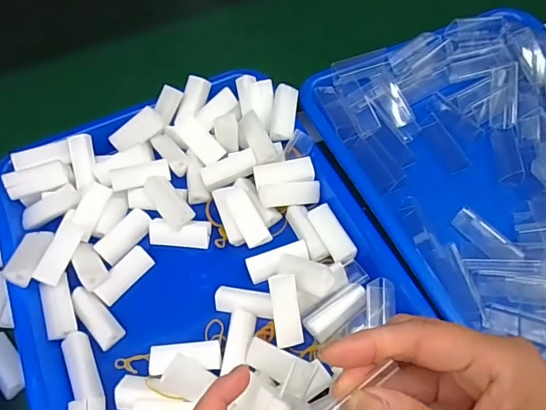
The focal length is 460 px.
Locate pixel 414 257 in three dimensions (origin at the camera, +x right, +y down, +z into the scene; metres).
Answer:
(0.099, 0.037, 0.323)

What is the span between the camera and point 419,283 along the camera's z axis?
30.9 centimetres

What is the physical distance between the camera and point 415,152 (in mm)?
390

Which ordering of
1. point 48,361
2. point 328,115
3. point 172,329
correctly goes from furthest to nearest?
point 328,115, point 172,329, point 48,361

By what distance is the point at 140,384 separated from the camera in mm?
296

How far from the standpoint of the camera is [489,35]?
1.448 ft

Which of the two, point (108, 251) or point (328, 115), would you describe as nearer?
point (108, 251)

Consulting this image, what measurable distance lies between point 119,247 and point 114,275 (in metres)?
0.025

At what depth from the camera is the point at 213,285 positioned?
339mm

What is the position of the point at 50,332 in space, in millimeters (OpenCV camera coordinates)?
(-151, 87, 313)

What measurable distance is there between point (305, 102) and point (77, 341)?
10.15 inches

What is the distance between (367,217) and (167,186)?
0.503ft

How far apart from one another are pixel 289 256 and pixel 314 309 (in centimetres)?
4.0

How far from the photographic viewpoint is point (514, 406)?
17.4 cm

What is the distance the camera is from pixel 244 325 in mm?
316

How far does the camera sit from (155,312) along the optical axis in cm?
34.1

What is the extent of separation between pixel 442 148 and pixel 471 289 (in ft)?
0.419

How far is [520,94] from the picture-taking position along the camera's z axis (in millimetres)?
407

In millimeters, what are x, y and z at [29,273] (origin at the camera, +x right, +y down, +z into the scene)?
(-166, 47, 315)

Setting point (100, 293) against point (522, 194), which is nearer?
point (100, 293)

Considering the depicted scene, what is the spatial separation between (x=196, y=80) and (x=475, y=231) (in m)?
0.259

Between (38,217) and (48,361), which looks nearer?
(48,361)

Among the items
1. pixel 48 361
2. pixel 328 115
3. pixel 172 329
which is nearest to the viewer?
pixel 48 361
